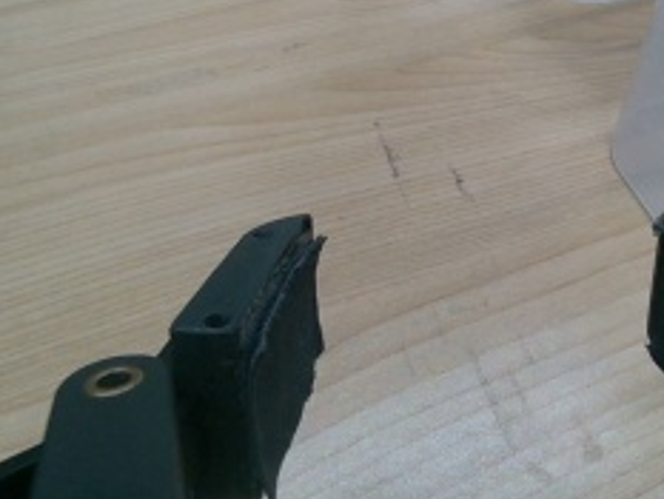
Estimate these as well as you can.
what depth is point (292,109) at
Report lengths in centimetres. Approx. 24.7 centimetres
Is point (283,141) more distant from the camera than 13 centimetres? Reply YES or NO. YES
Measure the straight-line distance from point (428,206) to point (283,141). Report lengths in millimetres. Approx. 63 millimetres
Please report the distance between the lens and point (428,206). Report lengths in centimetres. Approx. 21.6 centimetres
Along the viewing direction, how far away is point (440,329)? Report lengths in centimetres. Approx. 19.1 centimetres
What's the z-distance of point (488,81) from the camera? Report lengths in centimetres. Approx. 24.6 centimetres
